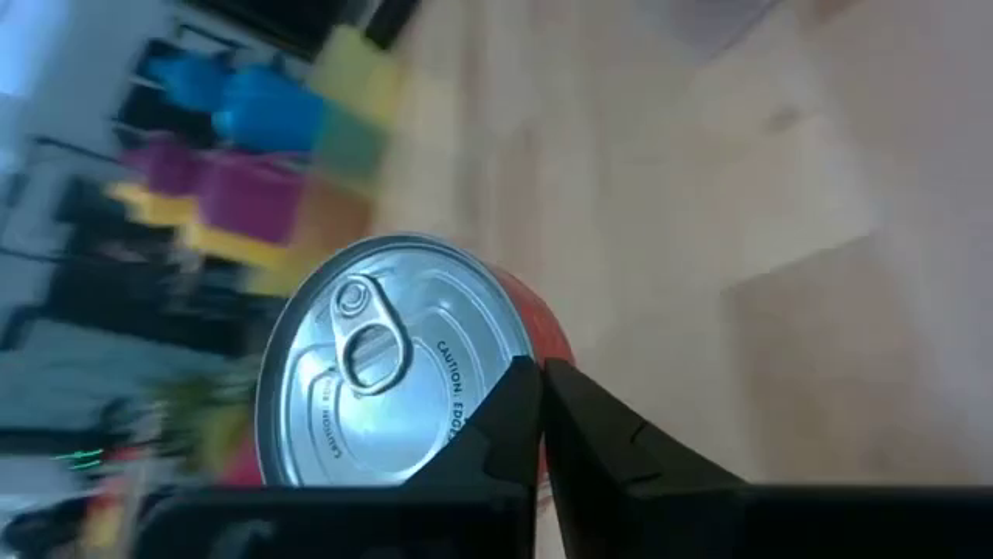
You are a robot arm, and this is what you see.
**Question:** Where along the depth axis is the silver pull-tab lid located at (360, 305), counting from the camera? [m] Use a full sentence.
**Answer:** The silver pull-tab lid located at (360, 305) lies at roughly 0.137 m from the camera.

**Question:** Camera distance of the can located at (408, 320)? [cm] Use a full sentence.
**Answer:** The distance between the lens and the can located at (408, 320) is 13.2 cm.

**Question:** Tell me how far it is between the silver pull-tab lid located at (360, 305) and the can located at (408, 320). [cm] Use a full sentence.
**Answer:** Between the silver pull-tab lid located at (360, 305) and the can located at (408, 320), the distance is 1.5 cm.

